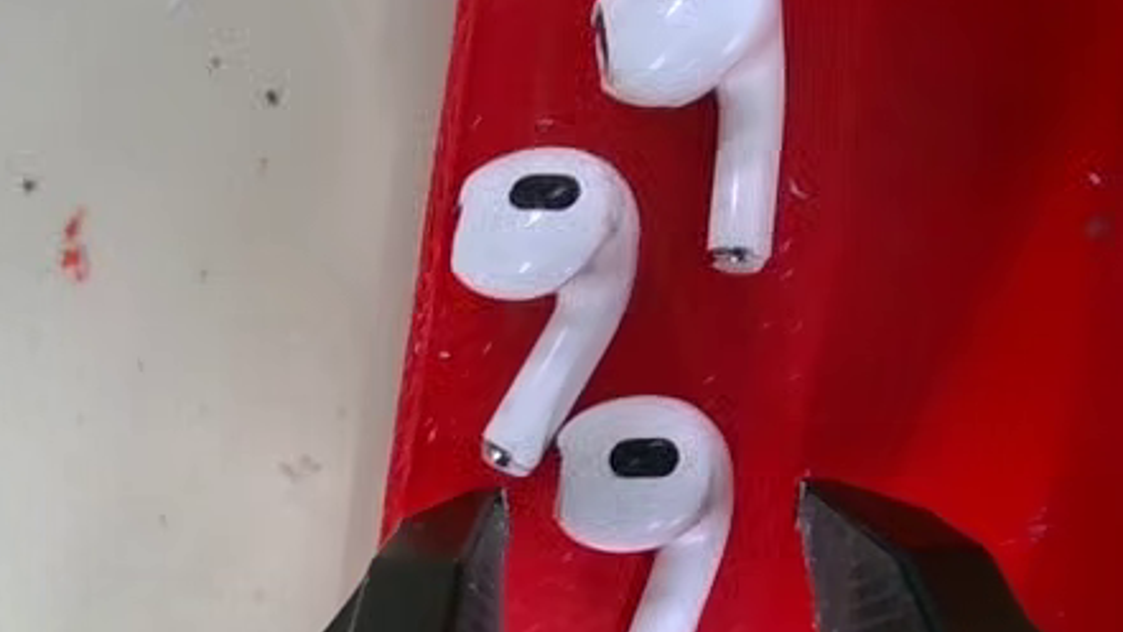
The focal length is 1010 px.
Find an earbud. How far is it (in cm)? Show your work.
Pixel: (686, 16)
Edge pixels: (614, 99), (783, 99)
Size in pixels = 783 - 614 = 169 px
Physical size ≈ 1.8 cm
Depth = focal length · physical size / size in pixels = 1010 · 1.8 / 169 = 10.8 cm
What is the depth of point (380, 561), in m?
0.077
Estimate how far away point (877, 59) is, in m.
0.117
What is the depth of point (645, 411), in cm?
11.0
